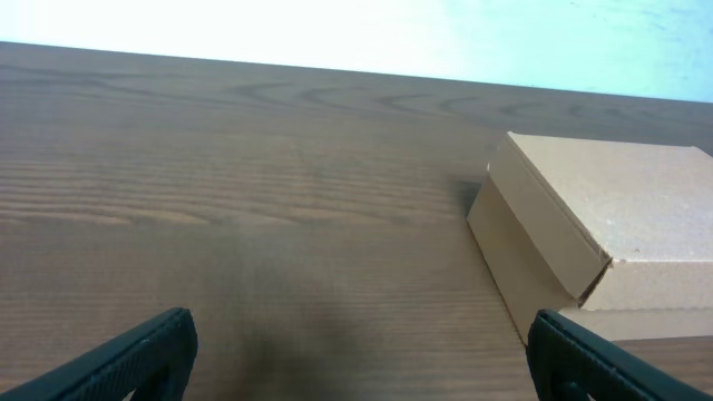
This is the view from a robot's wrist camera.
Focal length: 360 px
Q1. lateral offset of the container @ <607, 241> from the gripper fingers, in cm?
A1. Should be 14.2 cm to the right.

